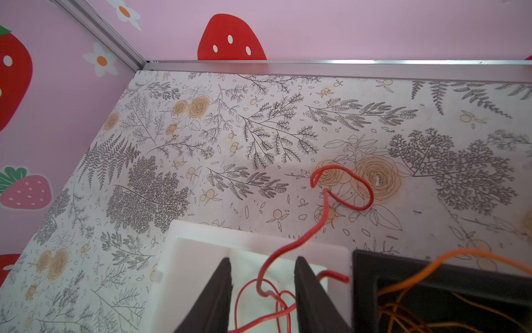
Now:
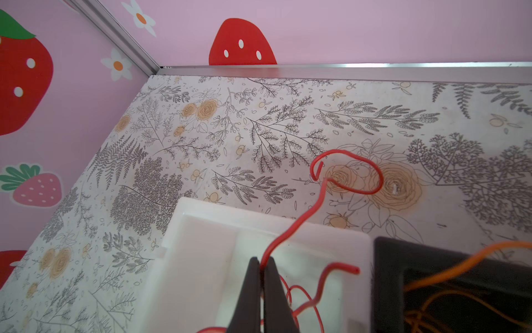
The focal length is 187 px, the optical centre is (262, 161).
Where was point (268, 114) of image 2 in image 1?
[260, 111]
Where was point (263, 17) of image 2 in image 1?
[251, 13]
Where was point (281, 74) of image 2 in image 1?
[271, 70]
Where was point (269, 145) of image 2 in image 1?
[262, 142]
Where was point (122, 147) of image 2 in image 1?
[113, 146]
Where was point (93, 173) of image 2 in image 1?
[84, 174]
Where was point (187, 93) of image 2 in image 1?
[177, 90]
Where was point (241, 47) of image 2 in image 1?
[230, 42]
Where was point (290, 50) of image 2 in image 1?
[280, 47]
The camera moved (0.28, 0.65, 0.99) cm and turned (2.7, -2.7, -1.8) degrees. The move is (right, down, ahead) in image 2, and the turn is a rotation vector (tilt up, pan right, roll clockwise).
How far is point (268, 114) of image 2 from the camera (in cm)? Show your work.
Same point in image 1: (260, 111)
Lens distortion: small
With the camera's turn undone = (260, 111) rotated by (-2.7, 2.7, 1.8) degrees = (270, 120)
Parallax in y = 120 - 114 = 6 px, too small to triangulate
Depth by eye ~ 24.3 cm
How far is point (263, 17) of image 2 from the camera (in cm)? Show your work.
Same point in image 1: (251, 13)
Lens distortion: small, but non-square pixels can throw off triangulation
Depth by eye ~ 25.0 cm
